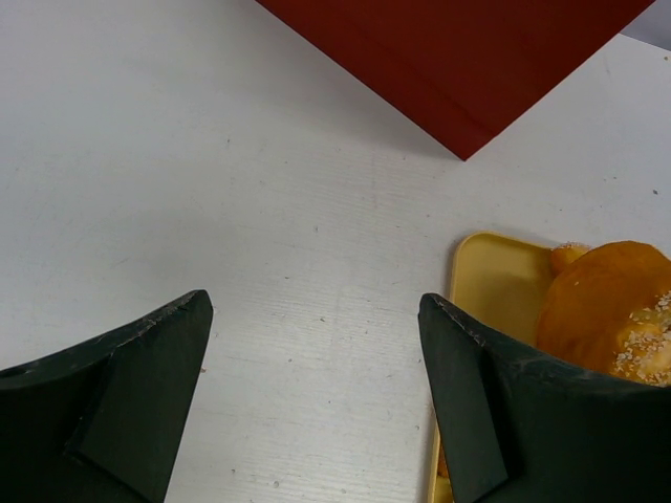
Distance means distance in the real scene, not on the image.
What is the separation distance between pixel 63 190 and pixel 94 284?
0.276ft

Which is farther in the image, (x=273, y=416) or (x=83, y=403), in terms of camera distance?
(x=273, y=416)

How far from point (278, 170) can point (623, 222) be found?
0.38 metres

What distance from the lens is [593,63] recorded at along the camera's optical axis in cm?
50.2

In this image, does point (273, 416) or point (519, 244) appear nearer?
point (273, 416)

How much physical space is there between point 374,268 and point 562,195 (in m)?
0.23

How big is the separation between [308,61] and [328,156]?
0.10 m

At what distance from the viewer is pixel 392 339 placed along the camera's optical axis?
0.36m

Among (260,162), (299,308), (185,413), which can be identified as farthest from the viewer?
(260,162)

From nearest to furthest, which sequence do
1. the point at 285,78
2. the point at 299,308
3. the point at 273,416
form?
1. the point at 273,416
2. the point at 299,308
3. the point at 285,78

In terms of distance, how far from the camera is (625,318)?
0.25 meters

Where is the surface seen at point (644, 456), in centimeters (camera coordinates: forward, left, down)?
(4.8, -3.8, 2.4)

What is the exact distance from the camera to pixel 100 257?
32.8cm

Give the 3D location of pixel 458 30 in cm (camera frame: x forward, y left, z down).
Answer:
(30.6, -9.8, -16.9)

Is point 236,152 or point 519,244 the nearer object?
point 236,152

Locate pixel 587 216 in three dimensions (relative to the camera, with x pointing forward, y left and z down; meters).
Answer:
(0.443, -0.283, -0.043)

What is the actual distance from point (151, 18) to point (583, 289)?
441 millimetres

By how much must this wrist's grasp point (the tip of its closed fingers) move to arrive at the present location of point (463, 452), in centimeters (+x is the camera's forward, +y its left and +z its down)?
(-4.8, -3.9, 3.2)

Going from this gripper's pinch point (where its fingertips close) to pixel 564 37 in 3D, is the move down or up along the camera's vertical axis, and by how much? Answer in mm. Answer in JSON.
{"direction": "up", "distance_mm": 161}

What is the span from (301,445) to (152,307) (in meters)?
0.16

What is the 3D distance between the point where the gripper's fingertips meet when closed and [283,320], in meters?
0.20

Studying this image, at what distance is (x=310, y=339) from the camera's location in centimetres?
34.8

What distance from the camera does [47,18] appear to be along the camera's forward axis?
0.37 metres

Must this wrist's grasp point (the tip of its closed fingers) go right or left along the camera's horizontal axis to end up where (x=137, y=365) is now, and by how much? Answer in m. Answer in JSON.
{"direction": "left", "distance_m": 0.038}

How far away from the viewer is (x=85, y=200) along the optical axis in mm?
335

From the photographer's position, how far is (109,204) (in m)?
0.34

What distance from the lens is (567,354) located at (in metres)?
0.28
